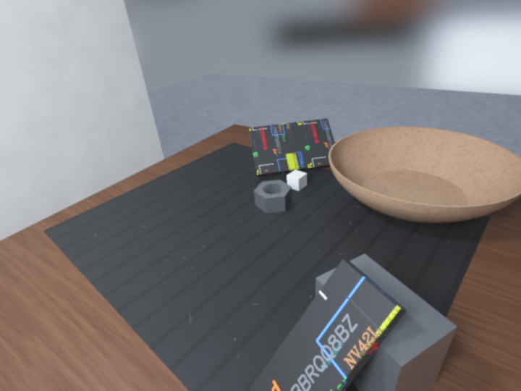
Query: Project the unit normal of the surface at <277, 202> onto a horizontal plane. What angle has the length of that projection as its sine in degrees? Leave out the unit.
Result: 90
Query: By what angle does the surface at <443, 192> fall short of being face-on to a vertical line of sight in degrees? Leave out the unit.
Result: 0
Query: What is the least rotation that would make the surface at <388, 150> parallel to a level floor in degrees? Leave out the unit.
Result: 44
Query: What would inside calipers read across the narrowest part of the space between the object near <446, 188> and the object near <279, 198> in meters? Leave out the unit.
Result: 0.049
